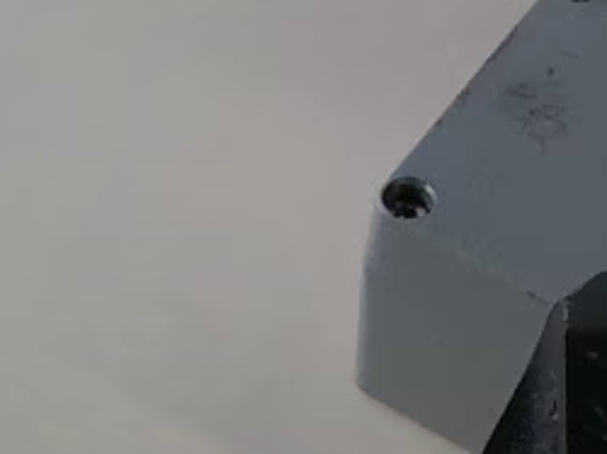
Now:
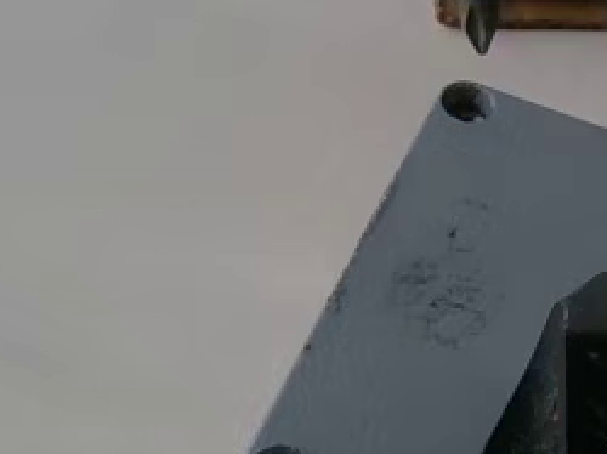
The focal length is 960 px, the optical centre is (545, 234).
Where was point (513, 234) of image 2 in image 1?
[595, 79]
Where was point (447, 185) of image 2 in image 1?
[550, 39]
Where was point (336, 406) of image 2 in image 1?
[455, 164]
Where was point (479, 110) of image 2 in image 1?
out of view
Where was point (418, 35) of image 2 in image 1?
out of view
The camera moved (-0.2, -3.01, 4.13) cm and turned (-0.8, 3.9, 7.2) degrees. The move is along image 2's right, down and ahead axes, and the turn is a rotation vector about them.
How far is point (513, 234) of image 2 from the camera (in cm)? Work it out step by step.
Same point in image 1: (595, 79)
Lens distortion: small
Without the rotation = (595, 79) rotated by (0.8, -3.9, -7.2) degrees = (509, 64)
Parallax in y = 64 - 234 = -170 px
Pixels from centre = 64 - 234 = -170 px
Depth = (focal length * move down - pixels from centre * move ahead) / parallax = (960 * (-3.01) - (-170) * 4.13) / (-170) = (-2889.6 - (-702.1)) / (-170) = -2187.5 / (-170) = 12.9 cm
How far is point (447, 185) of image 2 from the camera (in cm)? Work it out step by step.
Same point in image 1: (550, 39)
Lens distortion: small
Without the rotation = (550, 39) rotated by (0.8, -3.9, -7.2) degrees = (459, 29)
Parallax in y = 29 - 185 = -156 px
Pixels from centre = 29 - 234 = -205 px
Depth = (focal length * move down - pixels from centre * move ahead) / parallax = (960 * (-3.01) - (-205) * 4.13) / (-156) = (-2889.6 - (-846.65)) / (-156) = -2042.95 / (-156) = 13.1 cm
